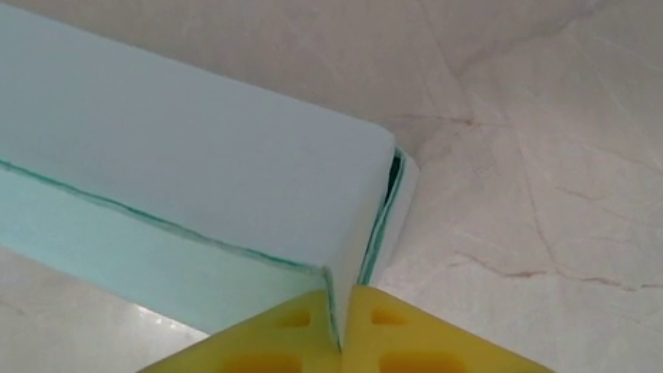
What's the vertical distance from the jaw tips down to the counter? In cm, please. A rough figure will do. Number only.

10

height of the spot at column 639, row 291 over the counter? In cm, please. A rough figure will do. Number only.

0

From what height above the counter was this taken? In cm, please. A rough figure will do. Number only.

19

